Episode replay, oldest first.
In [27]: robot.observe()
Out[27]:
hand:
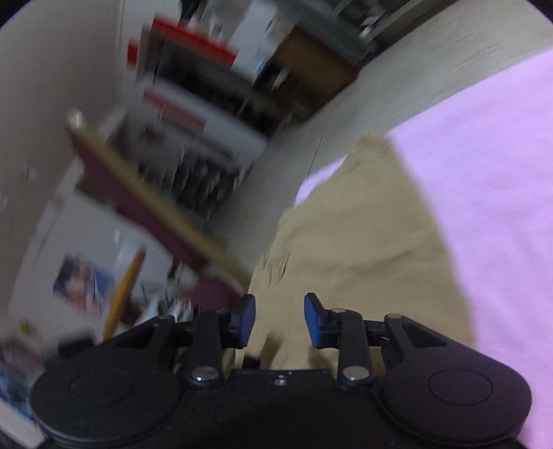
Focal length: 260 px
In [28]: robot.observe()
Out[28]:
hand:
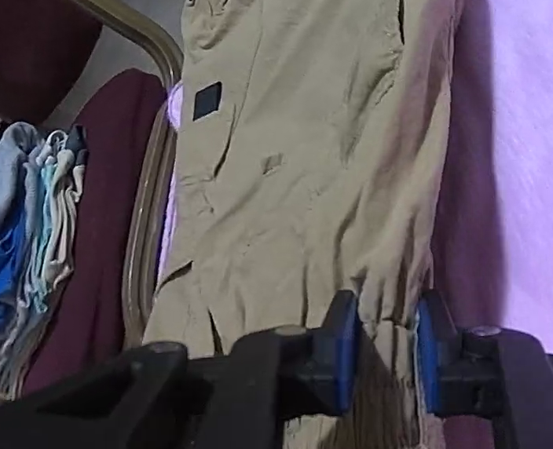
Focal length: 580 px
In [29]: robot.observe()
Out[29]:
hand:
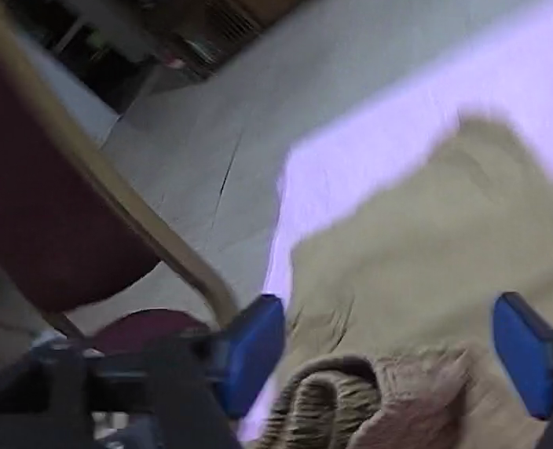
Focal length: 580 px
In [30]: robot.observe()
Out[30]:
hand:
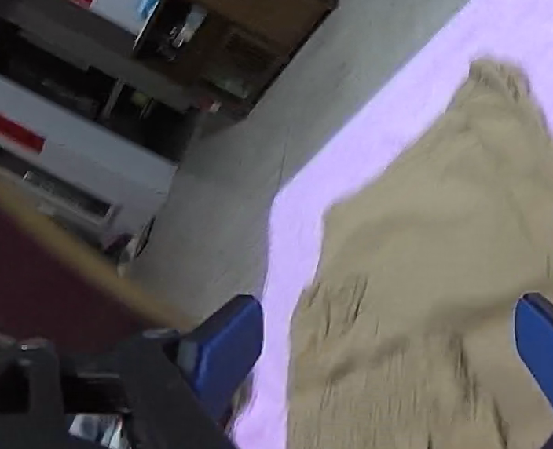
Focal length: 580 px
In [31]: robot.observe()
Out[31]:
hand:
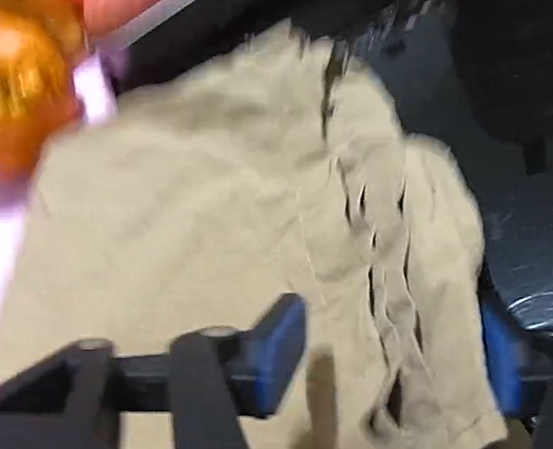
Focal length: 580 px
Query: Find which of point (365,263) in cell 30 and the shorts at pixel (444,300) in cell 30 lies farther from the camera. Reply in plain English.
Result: It would be point (365,263) in cell 30.
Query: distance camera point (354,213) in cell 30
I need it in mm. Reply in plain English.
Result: Roughly 481 millimeters from the viewpoint.
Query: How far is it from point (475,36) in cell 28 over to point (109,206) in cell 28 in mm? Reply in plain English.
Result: Around 382 millimeters, point to point.
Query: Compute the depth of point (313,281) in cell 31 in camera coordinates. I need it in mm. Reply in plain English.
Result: Looks like 193 millimeters.
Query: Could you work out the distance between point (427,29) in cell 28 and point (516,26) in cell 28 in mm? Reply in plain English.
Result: About 61 millimeters apart.
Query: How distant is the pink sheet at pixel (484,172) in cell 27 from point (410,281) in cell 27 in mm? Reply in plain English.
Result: Somewhere around 77 millimeters.
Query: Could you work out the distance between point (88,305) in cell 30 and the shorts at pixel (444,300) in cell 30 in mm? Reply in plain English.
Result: Around 439 millimeters.
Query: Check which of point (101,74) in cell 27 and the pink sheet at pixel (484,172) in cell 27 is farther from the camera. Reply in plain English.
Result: Point (101,74) in cell 27, by depth.
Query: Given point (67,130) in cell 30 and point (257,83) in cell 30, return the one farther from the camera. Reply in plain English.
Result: point (67,130) in cell 30
